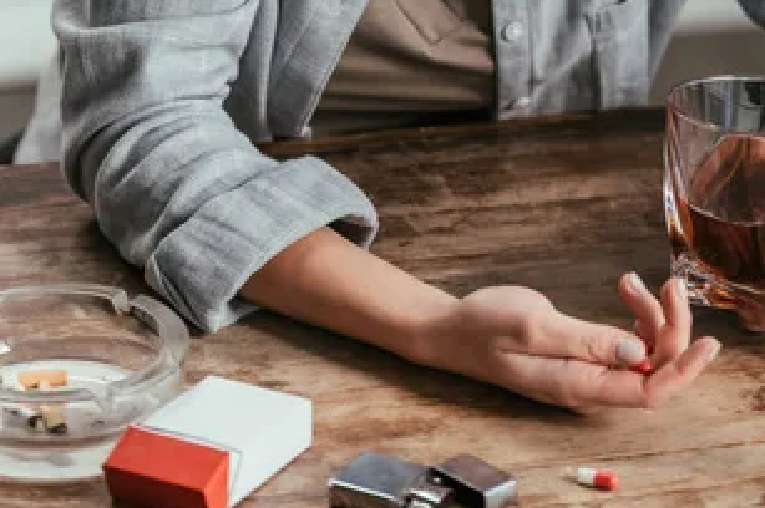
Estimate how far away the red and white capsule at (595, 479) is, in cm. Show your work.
Edge pixels: (571, 477), (619, 482)
Physical size ≈ 2.0 cm
Apparent size = √((619 − 571)² + (482 − 477)²) = 48 px
Focal length ≈ 3160 px
Depth = focal length × physical size ÷ apparent size = 3160 × 2.0 ÷ 48 = 131.7 cm
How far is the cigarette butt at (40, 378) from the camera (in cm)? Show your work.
Edge pixels: (18, 380), (69, 378)
Physical size ≈ 2.2 cm
Apparent size = √((69 − 18)² + (380 − 378)²) = 51 px
Depth = focal length × physical size ÷ apparent size = 3160 × 2.2 ÷ 51 = 136.3 cm
